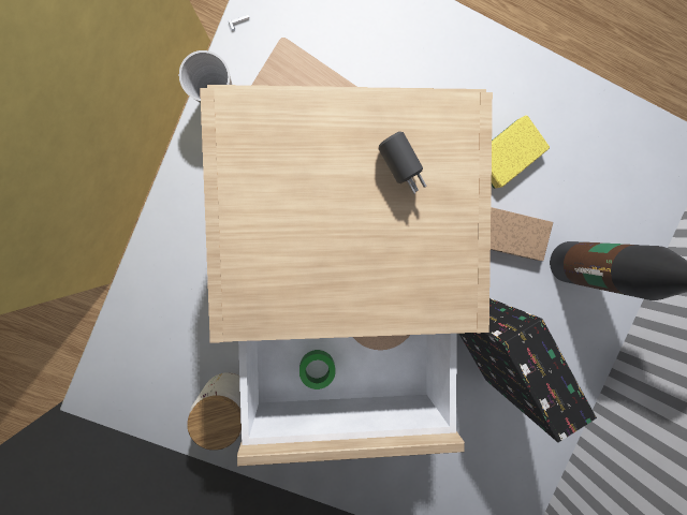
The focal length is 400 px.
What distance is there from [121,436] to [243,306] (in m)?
0.459

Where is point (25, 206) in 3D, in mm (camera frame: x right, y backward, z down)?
(-683, -865, -109)

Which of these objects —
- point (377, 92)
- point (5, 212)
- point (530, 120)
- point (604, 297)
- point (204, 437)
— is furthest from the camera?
point (5, 212)

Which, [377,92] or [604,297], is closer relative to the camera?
[377,92]

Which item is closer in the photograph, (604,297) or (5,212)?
(604,297)

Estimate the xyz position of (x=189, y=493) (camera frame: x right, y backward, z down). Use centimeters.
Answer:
(-23.8, -62.3, 36.5)

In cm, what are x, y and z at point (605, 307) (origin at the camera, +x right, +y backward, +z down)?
(49.1, -75.3, 9.3)

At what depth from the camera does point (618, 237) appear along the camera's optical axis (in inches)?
29.34

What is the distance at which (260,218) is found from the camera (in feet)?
1.341

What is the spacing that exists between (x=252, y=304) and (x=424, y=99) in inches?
10.83

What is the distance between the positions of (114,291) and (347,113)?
1.680ft

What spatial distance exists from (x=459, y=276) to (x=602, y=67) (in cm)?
160.5

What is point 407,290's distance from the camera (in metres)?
0.427

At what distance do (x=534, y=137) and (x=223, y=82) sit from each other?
524 millimetres

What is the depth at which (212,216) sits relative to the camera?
15.90 inches

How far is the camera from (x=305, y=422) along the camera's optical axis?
49.9 centimetres

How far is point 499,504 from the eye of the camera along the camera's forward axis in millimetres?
765

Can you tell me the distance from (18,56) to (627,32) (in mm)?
1928

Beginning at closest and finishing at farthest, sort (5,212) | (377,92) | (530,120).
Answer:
1. (377,92)
2. (530,120)
3. (5,212)

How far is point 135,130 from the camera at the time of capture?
1.179m

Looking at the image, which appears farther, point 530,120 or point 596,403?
point 596,403

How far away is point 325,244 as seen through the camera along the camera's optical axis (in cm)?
41.6

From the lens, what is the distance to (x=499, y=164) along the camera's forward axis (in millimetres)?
684
